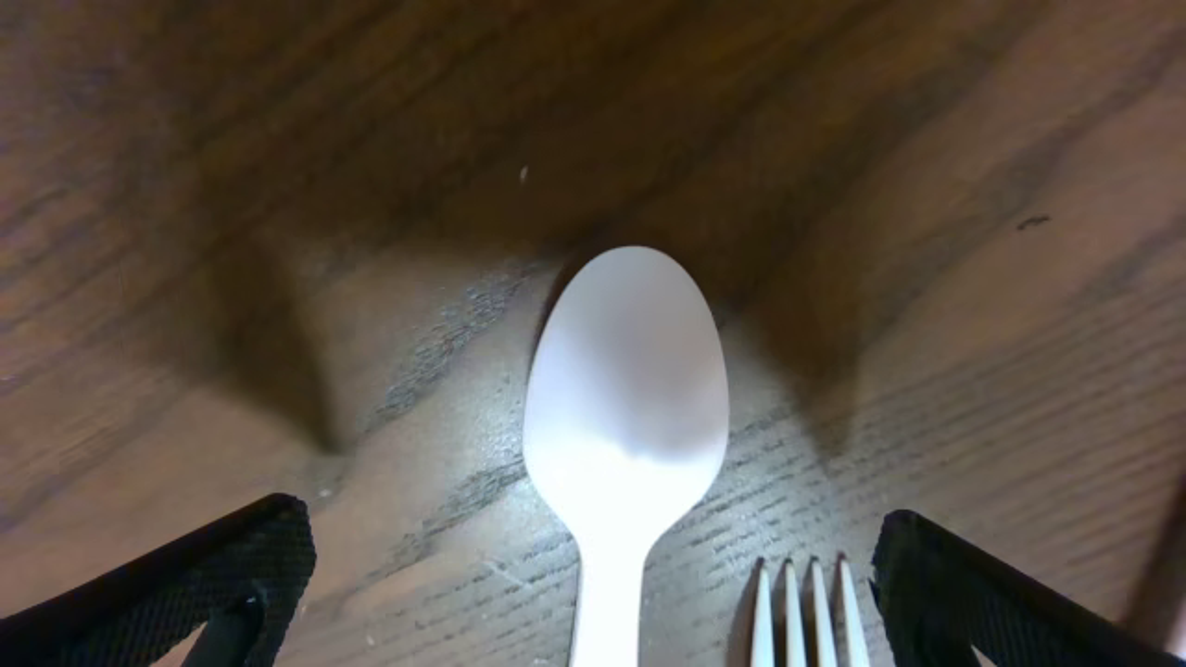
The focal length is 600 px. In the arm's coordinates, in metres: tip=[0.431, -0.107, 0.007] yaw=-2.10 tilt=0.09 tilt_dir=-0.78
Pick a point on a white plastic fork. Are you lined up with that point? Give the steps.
White plastic fork: pixel (764, 619)
Spot straight below the gripper: (585, 513)
Error right in the image ≈ 0.035 m
Error up in the image ≈ -0.028 m
Image right, in the arm's axes = (cos(yaw), sin(yaw)) = (cos(-2.10), sin(-2.10)) = (-0.505, -0.863)
Image up, in the arm's axes = (-sin(yaw), cos(yaw)) = (0.863, -0.505)
Move = error right × image right + error up × image up = 0.035 × (-0.505, -0.863) + (-0.028) × (0.863, -0.505) = (-0.042, -0.016) m
Goal = tip + move = (0.431, -0.107) + (-0.042, -0.016) = (0.389, -0.123) m
Length of the move = √((-0.042)² + (-0.016)²) = 0.045 m
Lined up (within 0.02 m)? 0.045 ≥ 0.02, so no
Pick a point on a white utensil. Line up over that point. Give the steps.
White utensil: pixel (627, 390)
Spot straight below the gripper: (585, 513)
Error right in the image ≈ 0.006 m
Error up in the image ≈ 0.023 m
Image right, in the arm's axes = (cos(yaw), sin(yaw)) = (cos(-2.10), sin(-2.10)) = (-0.505, -0.863)
Image up, in the arm's axes = (-sin(yaw), cos(yaw)) = (0.863, -0.505)
Move = error right × image right + error up × image up = 0.006 × (-0.505, -0.863) + 0.023 × (0.863, -0.505) = (0.017, -0.017) m
Goal = tip + move = (0.431, -0.107) + (0.017, -0.017) = (0.448, -0.124) m
Length of the move = √(0.017² + (-0.017)²) = 0.024 m
Lined up before the move (within 0.02 m)? 0.024 ≥ 0.02, so no
